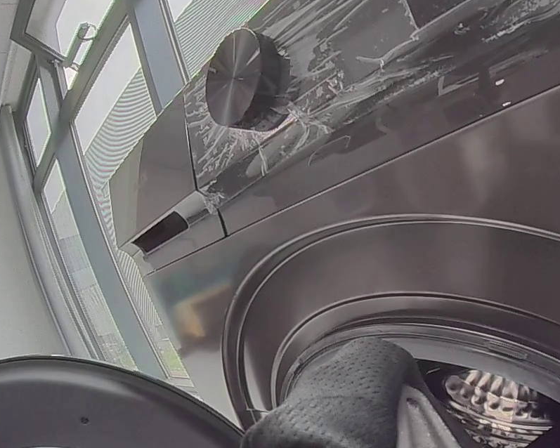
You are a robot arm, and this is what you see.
(1) Quick one: depth of pixel (301, 31)?
a. 18.3 centimetres
b. 11.7 centimetres
Solution: a
(2) Quick one: depth of pixel (535, 300)?
a. 3.1 centimetres
b. 14.5 centimetres
c. 6.7 centimetres
Solution: b
(3) Quick one: depth of pixel (537, 359)?
a. 15.0 centimetres
b. 10.3 centimetres
Solution: a
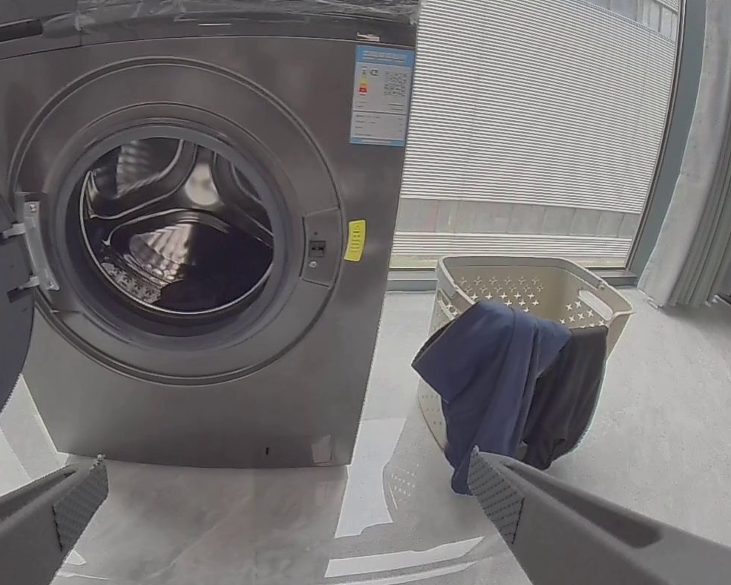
(4) Quick one: depth of pixel (70, 378)?
a. 107.5 centimetres
b. 49.9 centimetres
c. 23.2 centimetres
d. 10.8 centimetres
Solution: b
(5) Quick one: depth of pixel (33, 266)?
a. 20.4 centimetres
b. 40.3 centimetres
Solution: b
(6) Quick one: depth of pixel (496, 579)?
a. 442.8 centimetres
b. 223.4 centimetres
c. 56.8 centimetres
d. 112.7 centimetres
Solution: c
